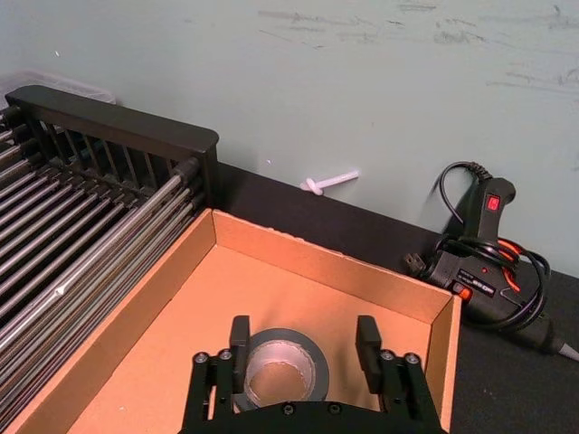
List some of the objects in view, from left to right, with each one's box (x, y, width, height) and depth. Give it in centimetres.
1. clear plastic container: [0, 70, 116, 39]; 44.5 cm
2. metal rod rack: [0, 86, 219, 345]; 34.0 cm
3. orange cardboard box: [6, 210, 454, 224]; 23.1 cm
4. gray duct tape roll: [234, 328, 95, 82]; 22.3 cm
5. white plastic screw: [300, 170, 59, 25]; 36.5 cm

